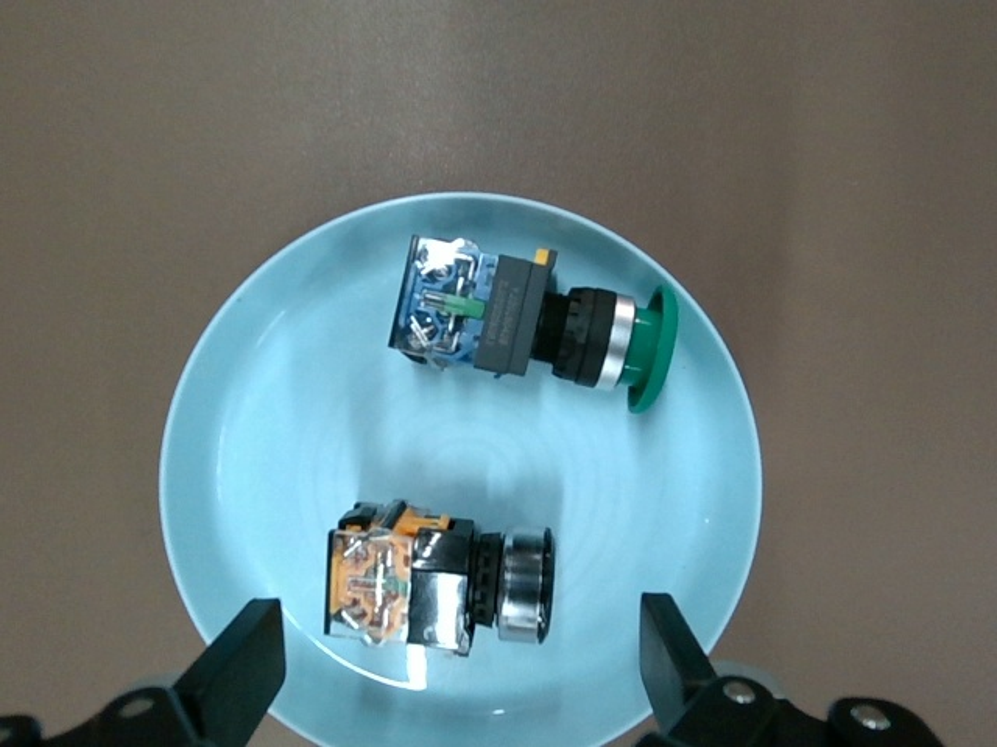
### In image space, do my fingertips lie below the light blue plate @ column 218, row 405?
Yes

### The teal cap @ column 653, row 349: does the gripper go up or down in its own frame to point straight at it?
Up

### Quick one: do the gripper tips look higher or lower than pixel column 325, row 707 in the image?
Higher

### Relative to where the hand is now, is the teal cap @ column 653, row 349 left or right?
Right

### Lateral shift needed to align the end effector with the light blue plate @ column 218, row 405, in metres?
0.081 metres left

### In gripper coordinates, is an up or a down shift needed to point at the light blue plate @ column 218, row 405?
Up

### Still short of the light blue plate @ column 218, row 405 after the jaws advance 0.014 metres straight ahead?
Yes

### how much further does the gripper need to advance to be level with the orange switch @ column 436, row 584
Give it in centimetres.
1.2 centimetres

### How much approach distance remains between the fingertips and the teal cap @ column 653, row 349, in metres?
0.012 metres

